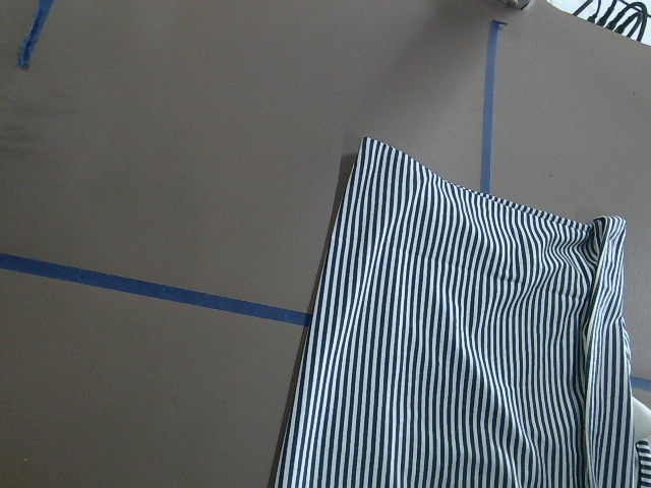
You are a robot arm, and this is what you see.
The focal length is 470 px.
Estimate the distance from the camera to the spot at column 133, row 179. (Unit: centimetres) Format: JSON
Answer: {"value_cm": 35.5}
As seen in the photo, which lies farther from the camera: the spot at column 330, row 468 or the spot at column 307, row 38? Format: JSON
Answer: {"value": "spot at column 307, row 38"}
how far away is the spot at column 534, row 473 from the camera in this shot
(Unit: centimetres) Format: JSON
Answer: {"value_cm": 37.2}
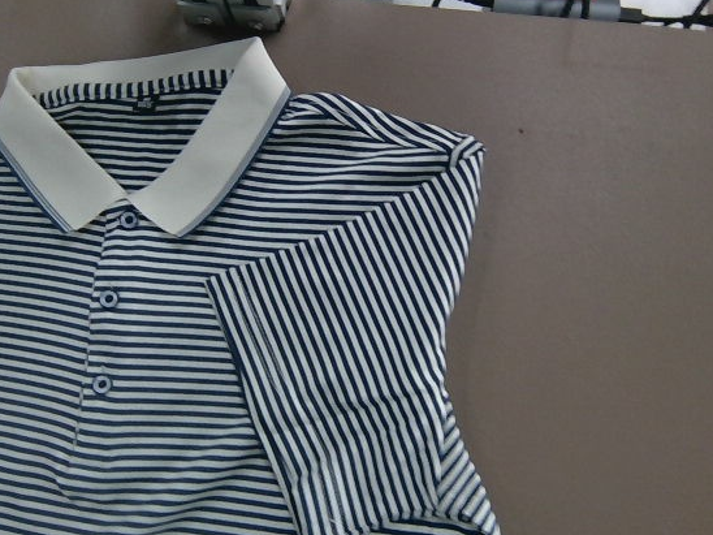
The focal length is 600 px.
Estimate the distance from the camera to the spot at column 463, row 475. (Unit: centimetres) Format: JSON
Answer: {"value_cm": 32.0}
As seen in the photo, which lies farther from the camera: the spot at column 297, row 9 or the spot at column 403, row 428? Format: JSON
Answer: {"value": "spot at column 297, row 9"}
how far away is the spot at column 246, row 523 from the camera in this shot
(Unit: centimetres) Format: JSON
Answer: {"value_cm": 32.7}
